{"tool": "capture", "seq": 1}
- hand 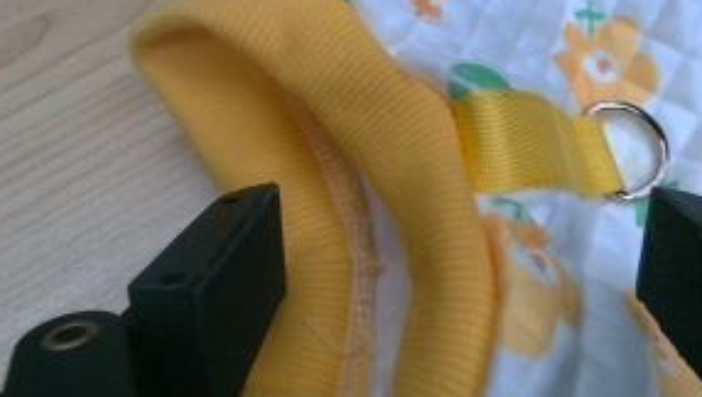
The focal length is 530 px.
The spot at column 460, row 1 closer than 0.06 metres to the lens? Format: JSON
{"answer": false}
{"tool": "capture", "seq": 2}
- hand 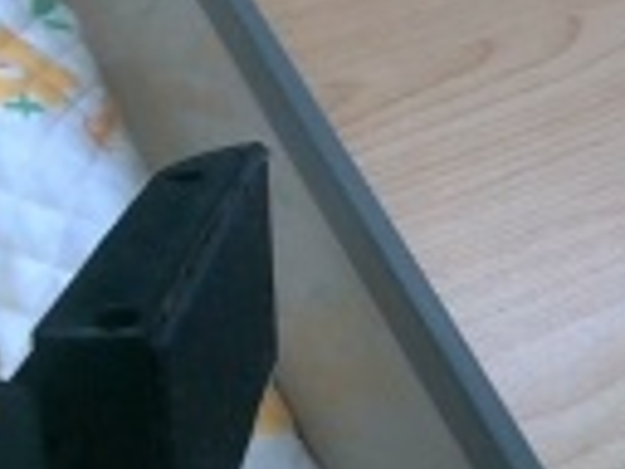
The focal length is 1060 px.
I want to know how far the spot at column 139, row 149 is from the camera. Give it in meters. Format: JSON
{"answer_m": 0.273}
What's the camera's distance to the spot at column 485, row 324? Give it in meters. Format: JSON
{"answer_m": 0.264}
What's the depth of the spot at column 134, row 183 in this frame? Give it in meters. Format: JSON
{"answer_m": 0.239}
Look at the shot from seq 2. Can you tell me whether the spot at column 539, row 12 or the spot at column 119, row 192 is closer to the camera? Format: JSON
{"answer": "spot at column 119, row 192"}
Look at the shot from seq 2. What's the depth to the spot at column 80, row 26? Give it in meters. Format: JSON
{"answer_m": 0.282}
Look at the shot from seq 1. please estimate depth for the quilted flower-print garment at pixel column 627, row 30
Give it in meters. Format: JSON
{"answer_m": 0.127}
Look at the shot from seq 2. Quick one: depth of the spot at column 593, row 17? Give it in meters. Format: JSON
{"answer_m": 0.332}
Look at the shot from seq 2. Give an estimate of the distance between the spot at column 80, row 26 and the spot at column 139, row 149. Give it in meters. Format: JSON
{"answer_m": 0.038}
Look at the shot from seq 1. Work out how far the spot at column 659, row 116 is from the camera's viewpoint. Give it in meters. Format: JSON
{"answer_m": 0.123}
